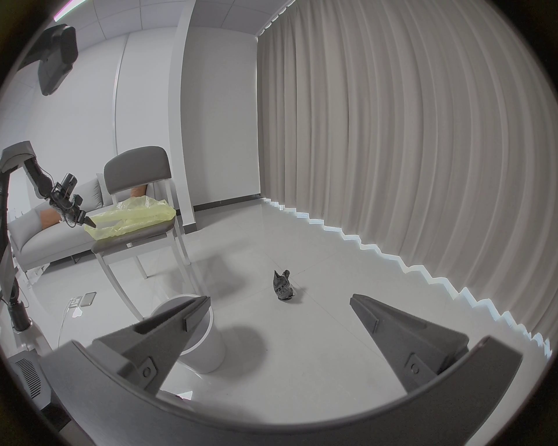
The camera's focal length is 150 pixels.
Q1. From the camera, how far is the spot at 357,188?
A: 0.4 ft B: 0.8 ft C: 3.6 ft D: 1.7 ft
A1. C

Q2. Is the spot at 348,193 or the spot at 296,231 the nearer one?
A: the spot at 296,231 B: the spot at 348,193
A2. B

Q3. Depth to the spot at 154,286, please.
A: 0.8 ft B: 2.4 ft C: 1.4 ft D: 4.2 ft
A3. B

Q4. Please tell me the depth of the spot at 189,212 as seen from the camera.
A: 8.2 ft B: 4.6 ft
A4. B

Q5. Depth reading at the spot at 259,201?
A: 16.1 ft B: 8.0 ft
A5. B

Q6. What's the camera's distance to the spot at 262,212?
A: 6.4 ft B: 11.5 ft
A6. A

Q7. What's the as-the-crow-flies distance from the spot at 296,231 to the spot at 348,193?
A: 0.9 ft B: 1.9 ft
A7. B

